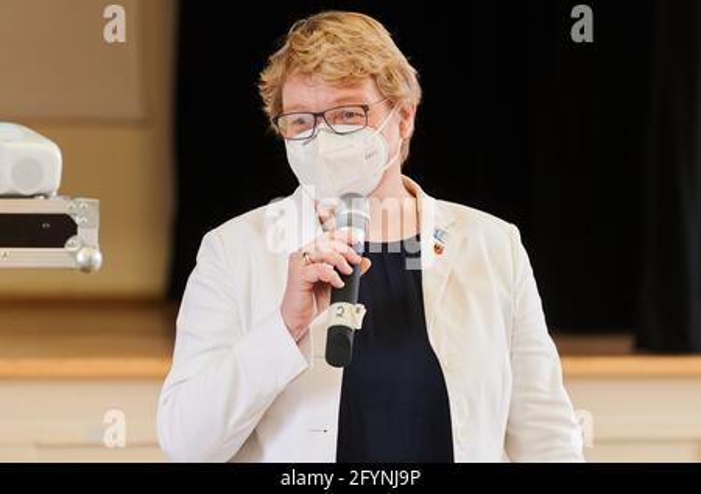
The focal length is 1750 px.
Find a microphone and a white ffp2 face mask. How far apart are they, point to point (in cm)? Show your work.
Microphone: pixel (349, 292), depth ≈ 223.2 cm
White ffp2 face mask: pixel (340, 161), depth ≈ 242.0 cm
Offset in the image plane ≈ 17.7 cm
Depth offset = 242.0 - 223.2 = 18.8 cm
Distance = √(offset in the image plane² + depth offset²) = √(17.7² + 18.8²) = 25.8 cm
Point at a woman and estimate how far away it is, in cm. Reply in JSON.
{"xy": [412, 293], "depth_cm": 243.7}
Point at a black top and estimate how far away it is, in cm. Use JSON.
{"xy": [393, 370], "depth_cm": 236.2}
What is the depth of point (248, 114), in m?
2.977
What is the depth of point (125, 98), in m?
2.944
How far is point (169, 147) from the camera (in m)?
2.975
